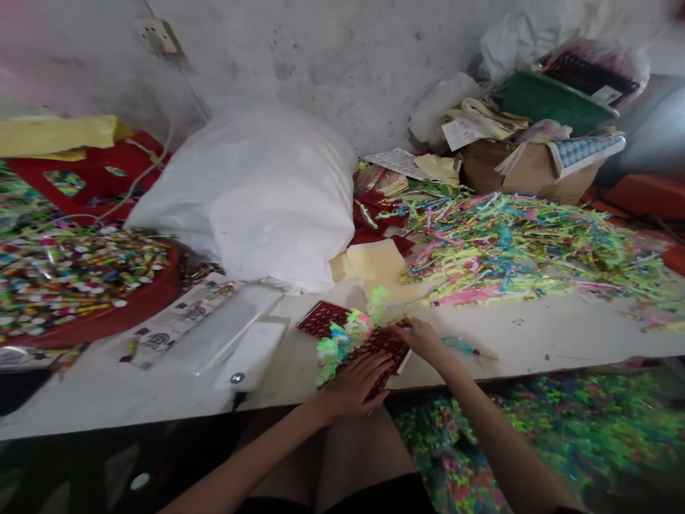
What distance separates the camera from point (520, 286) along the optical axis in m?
0.521

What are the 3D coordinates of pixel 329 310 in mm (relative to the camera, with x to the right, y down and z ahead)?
(-28, 168, 544)

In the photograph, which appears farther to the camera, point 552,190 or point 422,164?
point 422,164

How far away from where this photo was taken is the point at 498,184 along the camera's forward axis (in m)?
0.700

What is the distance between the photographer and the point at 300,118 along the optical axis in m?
0.755

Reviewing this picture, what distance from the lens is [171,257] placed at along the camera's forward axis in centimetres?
58.3

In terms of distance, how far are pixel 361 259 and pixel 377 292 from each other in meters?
0.310

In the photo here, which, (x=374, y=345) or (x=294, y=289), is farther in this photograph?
(x=294, y=289)

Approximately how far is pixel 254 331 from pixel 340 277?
0.250 metres

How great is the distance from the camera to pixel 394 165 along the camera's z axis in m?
0.929

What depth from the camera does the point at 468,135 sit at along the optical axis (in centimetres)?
64.9

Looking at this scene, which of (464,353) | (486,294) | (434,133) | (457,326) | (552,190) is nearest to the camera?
(464,353)

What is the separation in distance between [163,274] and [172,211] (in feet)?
0.590

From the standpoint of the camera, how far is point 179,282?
64.9cm

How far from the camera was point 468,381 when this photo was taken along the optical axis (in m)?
0.296

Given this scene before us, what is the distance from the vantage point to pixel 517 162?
1.992 feet

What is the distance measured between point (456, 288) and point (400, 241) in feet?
0.949

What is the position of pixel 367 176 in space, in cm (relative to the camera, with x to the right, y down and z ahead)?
(11.8, -49.1, 102.8)

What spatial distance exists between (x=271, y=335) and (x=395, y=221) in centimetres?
58.9

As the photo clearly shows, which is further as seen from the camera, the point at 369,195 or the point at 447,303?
the point at 369,195

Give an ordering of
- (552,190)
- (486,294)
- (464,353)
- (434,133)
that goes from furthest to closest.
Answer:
(434,133) → (552,190) → (486,294) → (464,353)

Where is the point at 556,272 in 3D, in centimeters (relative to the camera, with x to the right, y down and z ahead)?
(62.7, 6.0, 55.7)

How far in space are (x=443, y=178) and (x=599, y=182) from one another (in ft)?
2.744
